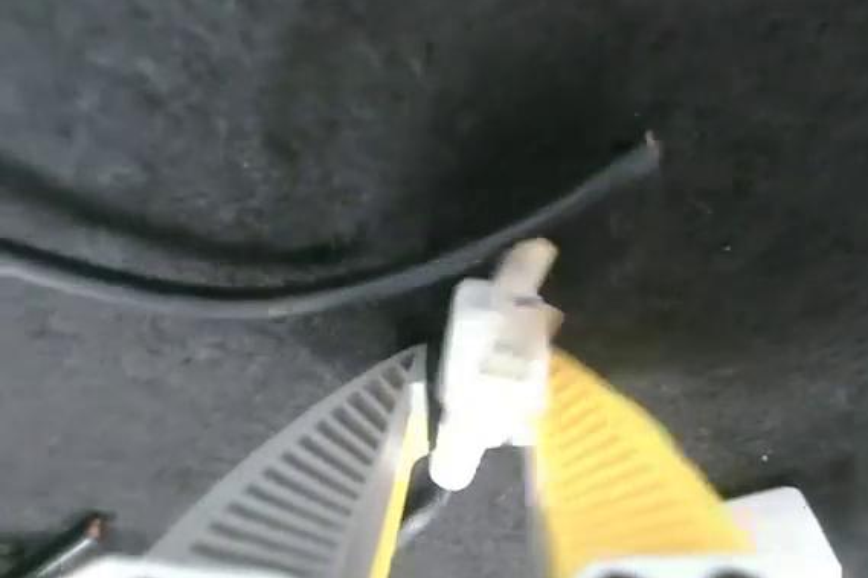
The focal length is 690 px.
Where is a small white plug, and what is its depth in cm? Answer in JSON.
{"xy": [498, 333], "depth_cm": 10.5}
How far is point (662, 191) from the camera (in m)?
0.103
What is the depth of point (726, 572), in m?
0.075
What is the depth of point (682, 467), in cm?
9.3
